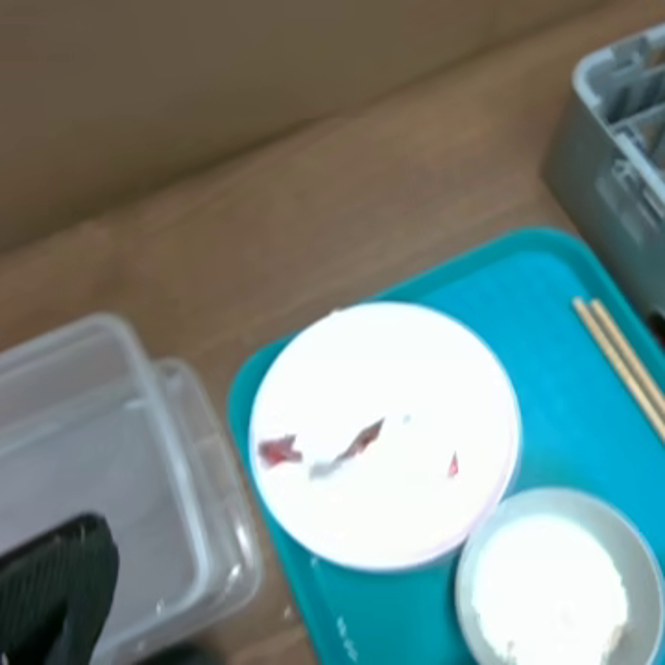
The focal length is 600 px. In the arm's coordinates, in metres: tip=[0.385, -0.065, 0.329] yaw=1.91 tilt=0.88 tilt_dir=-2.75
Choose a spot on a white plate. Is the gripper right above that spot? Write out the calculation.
White plate: at (388, 361)
Going straight down, the gripper lands at: (427, 588)
Gap right in the image ≈ -0.028 m
Gap up in the image ≈ 0.156 m
Image right, in the arm's axes = (cos(yaw), sin(yaw)) = (cos(1.91), sin(1.91)) = (-0.333, 0.943)
Image up, in the arm's axes = (-sin(yaw), cos(yaw)) = (-0.943, -0.333)
Move = gap right × image right + gap up × image up = -0.028 × (-0.333, 0.943) + 0.156 × (-0.943, -0.333) = (-0.138, -0.078) m
Target = tip + move = (0.385, -0.065) + (-0.138, -0.078) = (0.247, -0.143) m
Distance to move = √((-0.138)² + (-0.078)²) = 0.159 m
Lined up (within 0.02 m)? 0.159 ≥ 0.02, so no
